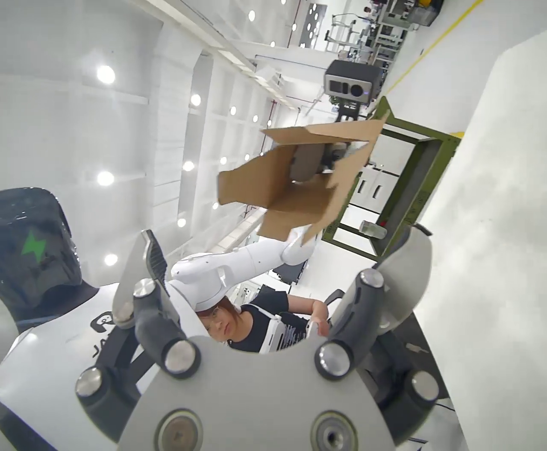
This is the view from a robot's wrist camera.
| measured depth of the spot at pixel x=61, y=115 | 2.77 m. |
| measured depth of the spot at pixel x=120, y=69 | 3.20 m. |
| measured depth of the spot at pixel x=47, y=118 | 2.64 m. |
| measured depth of the spot at pixel x=205, y=118 | 4.66 m. |
| measured depth of the spot at pixel x=210, y=211 | 6.06 m. |
| measured depth of the spot at pixel x=78, y=214 | 3.38 m. |
| the spot at pixel x=120, y=69 → the spot at pixel x=262, y=390 length | 4.67 m. |
| real distance the spot at pixel x=61, y=115 to the spot at pixel x=205, y=118 | 2.59 m. |
